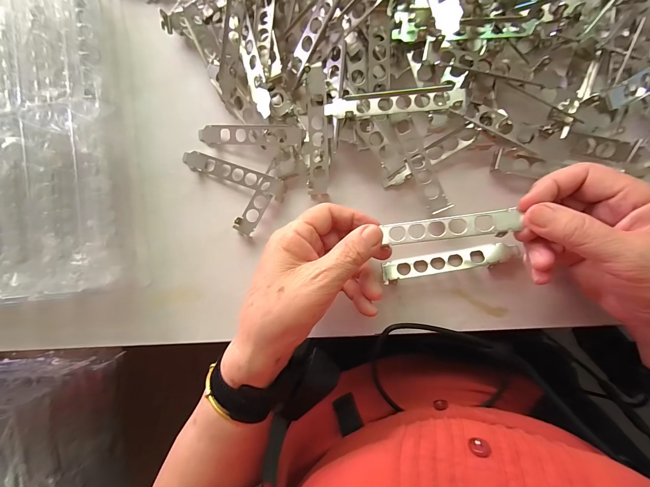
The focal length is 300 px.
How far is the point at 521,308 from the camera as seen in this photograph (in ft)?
0.89

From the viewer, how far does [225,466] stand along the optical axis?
0.840 feet

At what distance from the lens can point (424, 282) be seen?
28.4cm

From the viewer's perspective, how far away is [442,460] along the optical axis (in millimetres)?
193

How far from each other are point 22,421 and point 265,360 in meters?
0.52

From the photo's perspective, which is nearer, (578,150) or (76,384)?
(578,150)

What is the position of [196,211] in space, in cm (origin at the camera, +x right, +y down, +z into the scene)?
(-13.8, -3.4, 32.3)

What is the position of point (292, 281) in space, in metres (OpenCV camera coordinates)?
(-0.023, 0.027, 0.211)

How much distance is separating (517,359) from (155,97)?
45.4 cm

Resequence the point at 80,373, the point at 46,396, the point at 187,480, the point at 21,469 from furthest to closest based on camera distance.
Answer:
the point at 80,373
the point at 46,396
the point at 21,469
the point at 187,480

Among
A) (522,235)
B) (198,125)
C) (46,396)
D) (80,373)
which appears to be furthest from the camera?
(80,373)

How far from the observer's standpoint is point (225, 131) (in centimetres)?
30.7

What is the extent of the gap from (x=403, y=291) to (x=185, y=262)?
235 millimetres

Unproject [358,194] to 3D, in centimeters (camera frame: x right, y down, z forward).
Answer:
(3.4, -4.9, 29.8)

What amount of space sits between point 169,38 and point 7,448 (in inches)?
24.74

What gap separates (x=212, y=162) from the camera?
315 mm

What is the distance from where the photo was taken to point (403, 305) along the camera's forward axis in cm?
28.8

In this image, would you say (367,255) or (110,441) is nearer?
(367,255)

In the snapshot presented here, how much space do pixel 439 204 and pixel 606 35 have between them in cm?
19.2

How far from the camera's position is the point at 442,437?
0.687 ft

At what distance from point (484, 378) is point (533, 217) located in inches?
8.00

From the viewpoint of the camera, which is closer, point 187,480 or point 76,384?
point 187,480

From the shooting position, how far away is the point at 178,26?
0.31 metres
